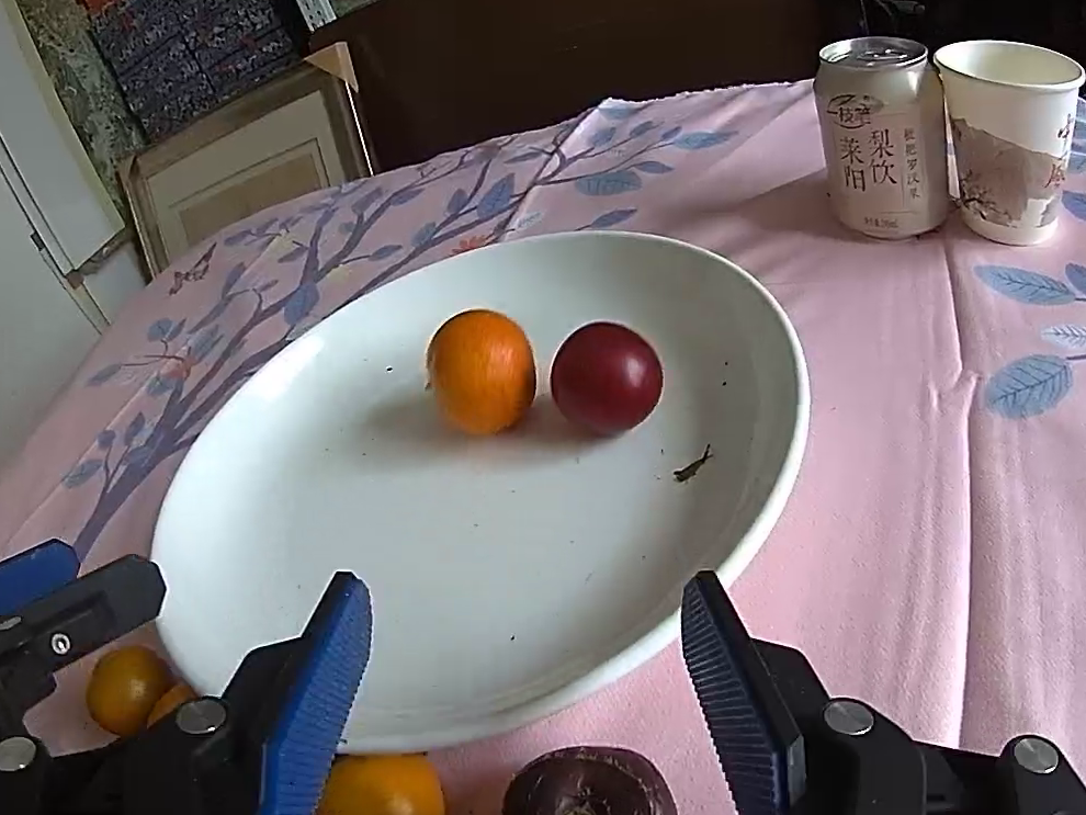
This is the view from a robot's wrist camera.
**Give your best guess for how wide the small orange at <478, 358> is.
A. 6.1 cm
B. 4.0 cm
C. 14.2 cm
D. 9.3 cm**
B. 4.0 cm

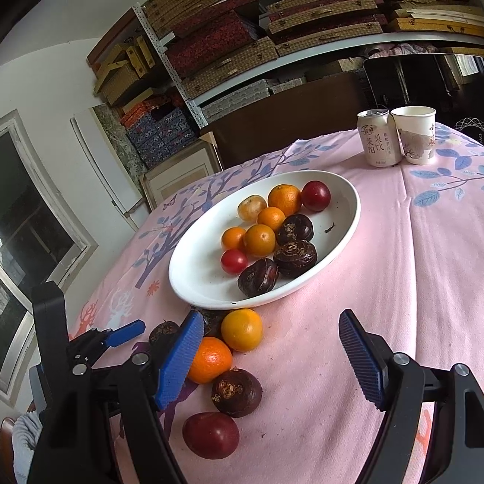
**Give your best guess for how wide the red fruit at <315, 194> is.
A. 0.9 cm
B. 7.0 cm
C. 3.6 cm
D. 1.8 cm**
C. 3.6 cm

